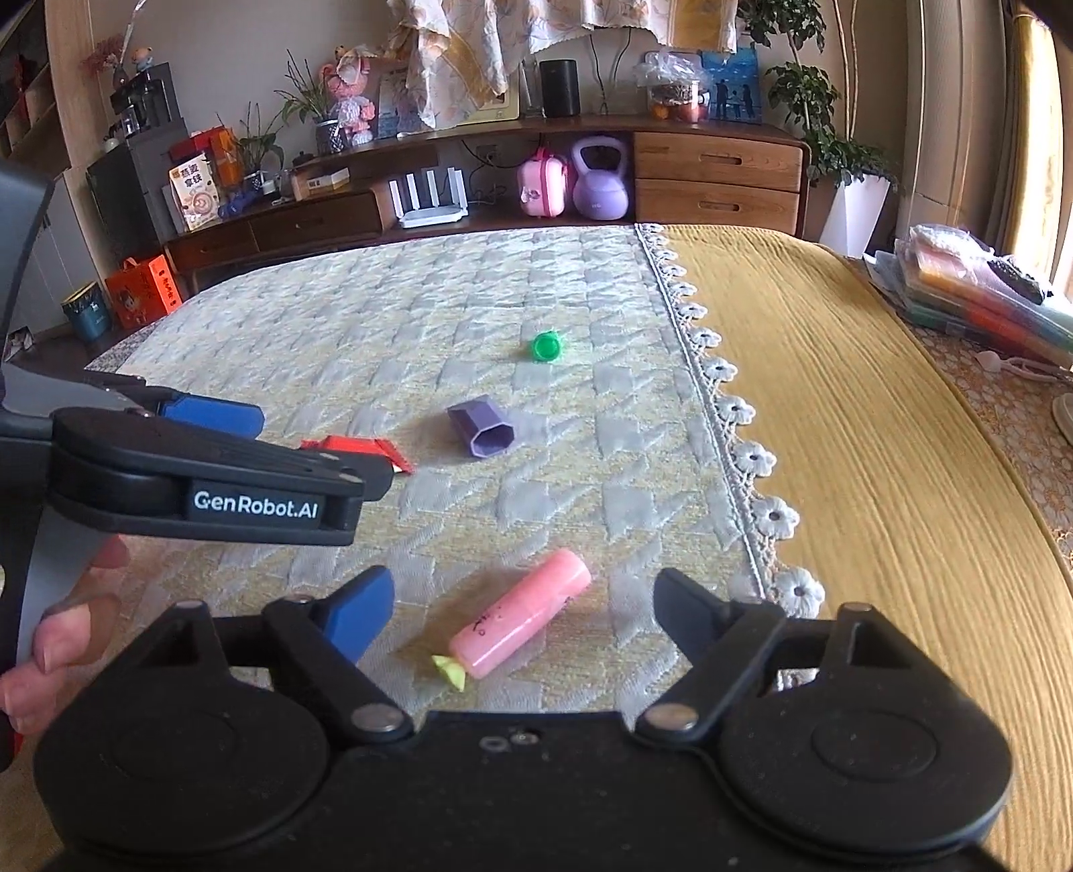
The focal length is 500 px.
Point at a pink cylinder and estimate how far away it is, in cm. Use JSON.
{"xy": [538, 597], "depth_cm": 15.7}
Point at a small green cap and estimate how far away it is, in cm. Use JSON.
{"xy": [545, 346], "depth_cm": 27.5}
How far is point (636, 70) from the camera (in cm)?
116.4
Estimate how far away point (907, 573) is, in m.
0.155
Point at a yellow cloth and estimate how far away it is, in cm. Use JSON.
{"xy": [918, 522], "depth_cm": 17.1}
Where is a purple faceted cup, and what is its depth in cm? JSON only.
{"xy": [482, 425], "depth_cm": 21.9}
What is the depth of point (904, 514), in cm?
17.5
